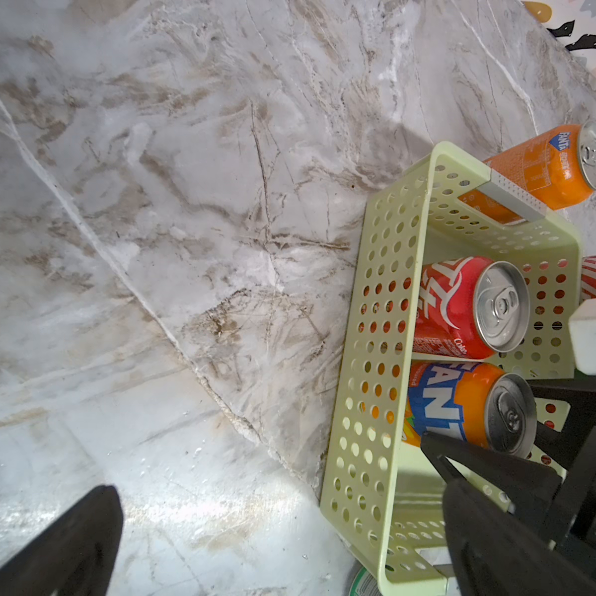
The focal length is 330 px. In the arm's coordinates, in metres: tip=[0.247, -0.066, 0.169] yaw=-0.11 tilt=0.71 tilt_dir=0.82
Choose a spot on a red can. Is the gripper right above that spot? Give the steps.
Red can: at (473, 294)
Spot straight below the gripper: (178, 403)
Offset right in the picture ≈ 0.152 m
Offset up in the picture ≈ 0.067 m
Picture right, in the arm's axes = (cos(yaw), sin(yaw)) = (cos(-0.11), sin(-0.11)) = (0.994, -0.110)
Picture up, in the arm's axes = (-sin(yaw), cos(yaw)) = (0.110, 0.994)
Move = offset right × picture right + offset up × picture up = 0.152 × (0.994, -0.110) + 0.067 × (0.110, 0.994) = (0.158, 0.050) m
New position = tip + move = (0.247, -0.066) + (0.158, 0.050) = (0.405, -0.016) m
Distance to move = √(0.158² + 0.050²) = 0.166 m
Lined up (within 0.02 m)? 0.166 ≥ 0.02, so no
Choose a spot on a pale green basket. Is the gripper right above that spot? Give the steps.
Pale green basket: at (381, 503)
Spot straight below the gripper: (178, 403)
Offset right in the picture ≈ 0.115 m
Offset up in the picture ≈ -0.058 m
Picture right, in the arm's axes = (cos(yaw), sin(yaw)) = (cos(-0.11), sin(-0.11)) = (0.994, -0.110)
Picture up, in the arm's axes = (-sin(yaw), cos(yaw)) = (0.110, 0.994)
Move = offset right × picture right + offset up × picture up = 0.115 × (0.994, -0.110) + (-0.058) × (0.110, 0.994) = (0.108, -0.070) m
New position = tip + move = (0.247, -0.066) + (0.108, -0.070) = (0.355, -0.136) m
Distance to move = √(0.108² + (-0.070)²) = 0.129 m
Lined up (within 0.02 m)? 0.129 ≥ 0.02, so no
